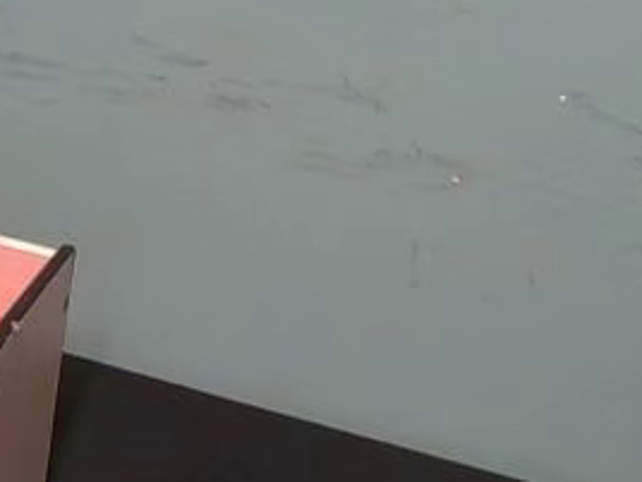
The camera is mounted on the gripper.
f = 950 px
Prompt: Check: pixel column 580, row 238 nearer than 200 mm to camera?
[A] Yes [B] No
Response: B

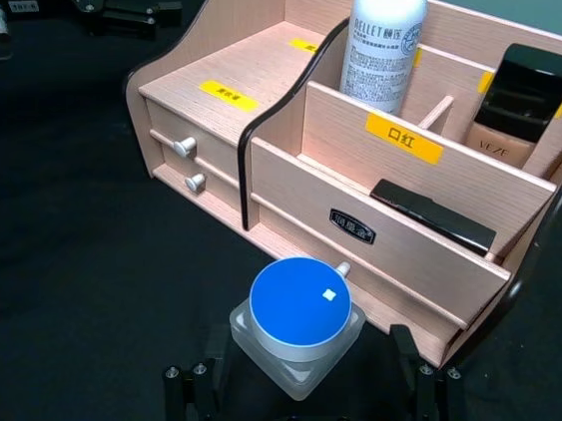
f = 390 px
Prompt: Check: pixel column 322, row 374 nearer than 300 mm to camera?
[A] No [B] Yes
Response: B

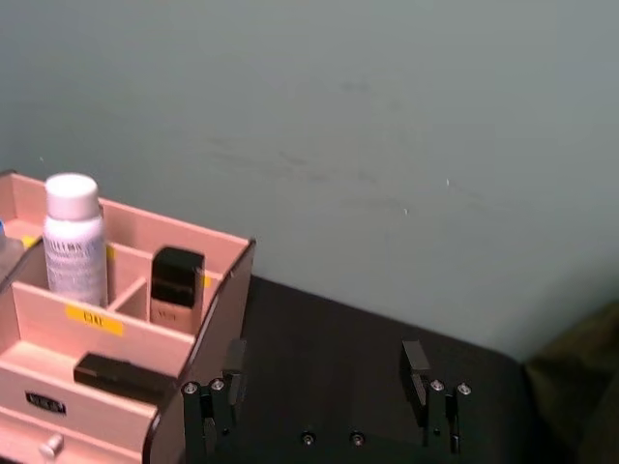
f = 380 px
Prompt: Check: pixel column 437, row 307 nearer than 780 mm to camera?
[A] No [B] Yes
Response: B

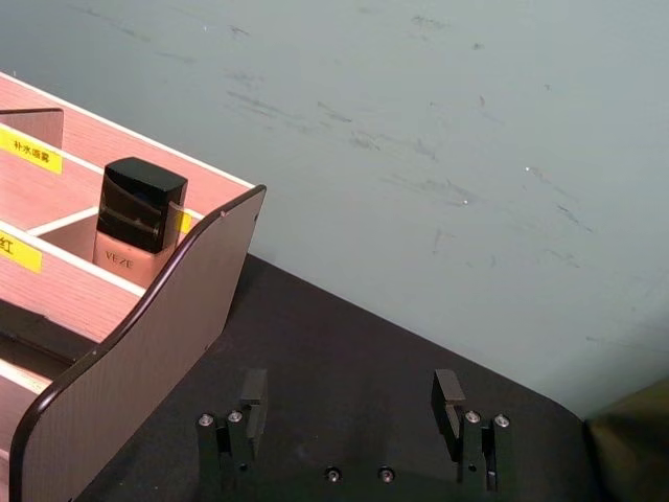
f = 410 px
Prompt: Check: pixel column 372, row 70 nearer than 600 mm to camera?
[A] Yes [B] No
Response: A

